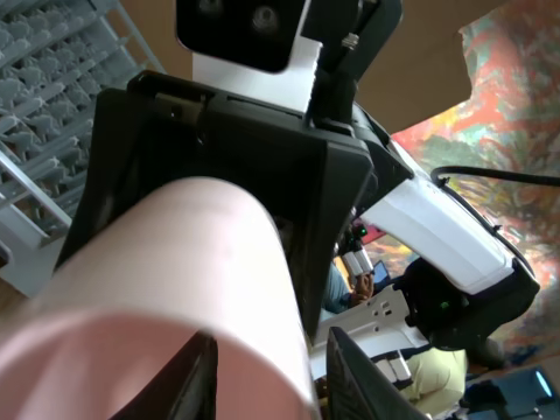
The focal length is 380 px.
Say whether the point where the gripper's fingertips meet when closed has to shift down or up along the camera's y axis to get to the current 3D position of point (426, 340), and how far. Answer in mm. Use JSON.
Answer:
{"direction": "down", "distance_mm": 107}

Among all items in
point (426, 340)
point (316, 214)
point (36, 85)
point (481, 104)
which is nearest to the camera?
point (316, 214)

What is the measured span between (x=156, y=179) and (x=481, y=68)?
7.844 ft

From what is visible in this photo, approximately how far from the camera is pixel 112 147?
0.124 meters

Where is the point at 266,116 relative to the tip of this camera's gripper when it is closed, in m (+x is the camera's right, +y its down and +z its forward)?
(-0.003, -0.069, 0.046)

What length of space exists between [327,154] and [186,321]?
3.31 inches

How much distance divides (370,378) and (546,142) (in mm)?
2808

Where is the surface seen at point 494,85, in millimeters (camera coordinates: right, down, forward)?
(1208, -701, 2137)

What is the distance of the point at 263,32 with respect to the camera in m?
0.132

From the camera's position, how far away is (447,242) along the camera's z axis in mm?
329

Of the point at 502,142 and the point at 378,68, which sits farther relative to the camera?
the point at 502,142

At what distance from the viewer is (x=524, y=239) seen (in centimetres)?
278.6

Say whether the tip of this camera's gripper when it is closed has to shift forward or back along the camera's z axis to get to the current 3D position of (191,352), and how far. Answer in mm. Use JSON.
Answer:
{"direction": "back", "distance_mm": 18}

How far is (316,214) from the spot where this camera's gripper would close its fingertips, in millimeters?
47

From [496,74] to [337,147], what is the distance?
2.410 metres

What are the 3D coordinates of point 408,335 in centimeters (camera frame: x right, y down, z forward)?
(14.0, 13.6, 41.1)

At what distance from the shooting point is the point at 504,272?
35.2cm

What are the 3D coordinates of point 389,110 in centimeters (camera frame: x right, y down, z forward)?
(23.8, -21.8, 83.1)

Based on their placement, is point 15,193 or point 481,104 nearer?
point 15,193

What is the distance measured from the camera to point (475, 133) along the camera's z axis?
7.481ft

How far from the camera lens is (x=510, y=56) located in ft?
6.766

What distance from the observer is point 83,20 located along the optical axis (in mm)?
598

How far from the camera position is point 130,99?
132mm

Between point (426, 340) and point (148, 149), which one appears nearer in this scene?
point (148, 149)

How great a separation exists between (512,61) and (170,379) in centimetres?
253.7

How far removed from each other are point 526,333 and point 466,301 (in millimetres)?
3782

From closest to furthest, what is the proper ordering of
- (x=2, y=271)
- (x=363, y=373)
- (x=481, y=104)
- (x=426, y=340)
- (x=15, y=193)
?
(x=363, y=373) → (x=15, y=193) → (x=2, y=271) → (x=426, y=340) → (x=481, y=104)
